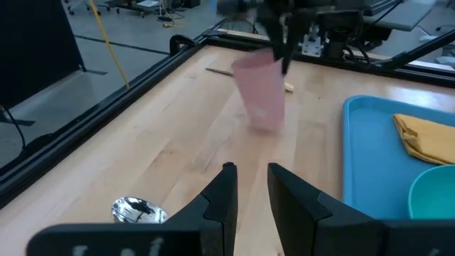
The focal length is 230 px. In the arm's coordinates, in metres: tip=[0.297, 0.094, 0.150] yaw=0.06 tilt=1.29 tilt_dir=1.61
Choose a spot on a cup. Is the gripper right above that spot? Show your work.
Cup: at (259, 92)
Spot straight below the gripper: below the image
Error right in the image: about 0.035 m
Error up in the image: about 0.213 m
Image right, in the arm's axes = (cos(yaw), sin(yaw)) = (cos(0.06), sin(0.06)) = (0.998, 0.060)
Image up, in the arm's axes = (-sin(yaw), cos(yaw)) = (-0.060, 0.998)
Move = error right * image right + error up * image up = 0.035 * (0.998, 0.060) + 0.213 * (-0.060, 0.998) = (0.022, 0.215) m
Goal = tip + move = (0.297, 0.094) + (0.022, 0.215) = (0.319, 0.309) m
Length of the move = sqrt(0.022^2 + 0.215^2) = 0.216 m
Lined up (within 0.02 m)? 0.216 >= 0.02, so no
